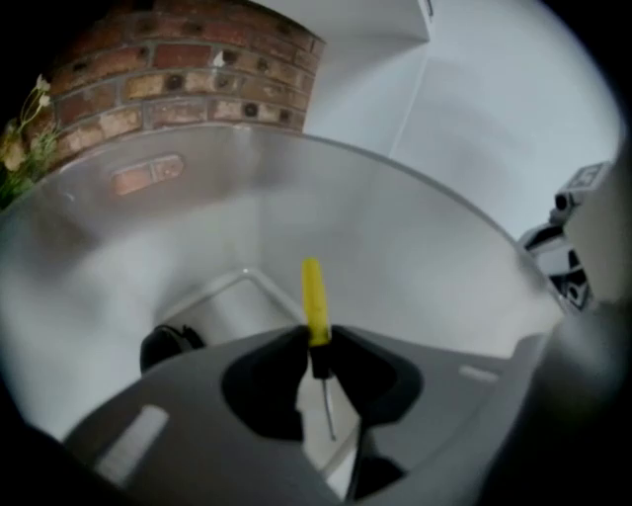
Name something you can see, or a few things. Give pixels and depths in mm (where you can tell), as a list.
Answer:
- yellow-handled screwdriver (312,294)
- open grey box (424,247): 89 mm

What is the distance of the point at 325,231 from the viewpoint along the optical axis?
0.455ft

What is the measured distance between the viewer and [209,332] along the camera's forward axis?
17.3 centimetres

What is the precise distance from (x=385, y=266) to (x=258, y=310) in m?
0.204

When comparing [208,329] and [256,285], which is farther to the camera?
[256,285]

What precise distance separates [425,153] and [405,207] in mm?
236

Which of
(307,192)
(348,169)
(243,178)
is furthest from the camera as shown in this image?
(243,178)

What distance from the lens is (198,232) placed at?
0.171m

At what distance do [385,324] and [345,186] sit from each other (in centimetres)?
13.6

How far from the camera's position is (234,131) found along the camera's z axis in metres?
0.124

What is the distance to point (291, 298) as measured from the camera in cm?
23.3

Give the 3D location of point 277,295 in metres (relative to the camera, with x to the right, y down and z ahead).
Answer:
(-0.066, 0.071, 0.242)

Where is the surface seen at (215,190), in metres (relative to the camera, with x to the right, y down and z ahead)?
(-0.127, -0.080, 0.157)

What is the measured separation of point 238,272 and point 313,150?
232 millimetres

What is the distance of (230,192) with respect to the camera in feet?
0.562

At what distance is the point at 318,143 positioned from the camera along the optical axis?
10.4cm

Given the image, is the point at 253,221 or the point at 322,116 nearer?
the point at 253,221

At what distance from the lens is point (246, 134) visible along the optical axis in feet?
0.429
